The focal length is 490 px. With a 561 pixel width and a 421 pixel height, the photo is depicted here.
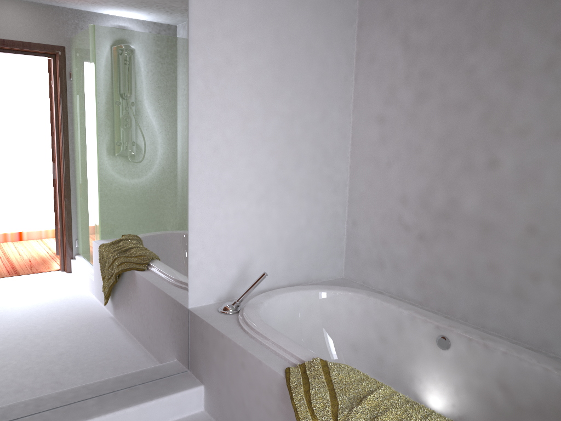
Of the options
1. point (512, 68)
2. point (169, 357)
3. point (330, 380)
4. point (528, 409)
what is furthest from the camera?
point (169, 357)

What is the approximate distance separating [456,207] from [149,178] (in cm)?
144

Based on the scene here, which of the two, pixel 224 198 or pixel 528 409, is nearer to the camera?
pixel 528 409

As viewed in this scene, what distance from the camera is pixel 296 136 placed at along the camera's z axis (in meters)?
2.65

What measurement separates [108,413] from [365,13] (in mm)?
2396

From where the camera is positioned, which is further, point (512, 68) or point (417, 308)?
point (417, 308)

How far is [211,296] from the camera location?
97.5 inches

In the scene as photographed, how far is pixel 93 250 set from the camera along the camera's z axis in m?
2.08

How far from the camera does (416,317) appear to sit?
2328 millimetres

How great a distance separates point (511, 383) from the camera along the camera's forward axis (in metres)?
1.95

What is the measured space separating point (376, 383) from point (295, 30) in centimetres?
179

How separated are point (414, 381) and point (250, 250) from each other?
40.8 inches

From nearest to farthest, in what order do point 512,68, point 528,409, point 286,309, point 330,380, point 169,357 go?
point 330,380 → point 528,409 → point 512,68 → point 169,357 → point 286,309

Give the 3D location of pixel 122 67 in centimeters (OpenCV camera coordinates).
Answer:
(-66, -60, 204)

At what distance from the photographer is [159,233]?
7.35 feet

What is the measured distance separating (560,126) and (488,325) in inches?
36.5

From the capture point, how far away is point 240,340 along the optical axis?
2.05 metres

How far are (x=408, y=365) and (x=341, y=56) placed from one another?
5.55ft

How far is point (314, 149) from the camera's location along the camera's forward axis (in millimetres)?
2732

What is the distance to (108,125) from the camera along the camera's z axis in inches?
80.2

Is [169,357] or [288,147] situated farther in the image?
[288,147]

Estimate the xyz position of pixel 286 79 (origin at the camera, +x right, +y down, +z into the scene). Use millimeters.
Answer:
(30, -690, 2553)

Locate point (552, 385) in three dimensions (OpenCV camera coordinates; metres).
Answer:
(1.01, 0.65, 1.81)
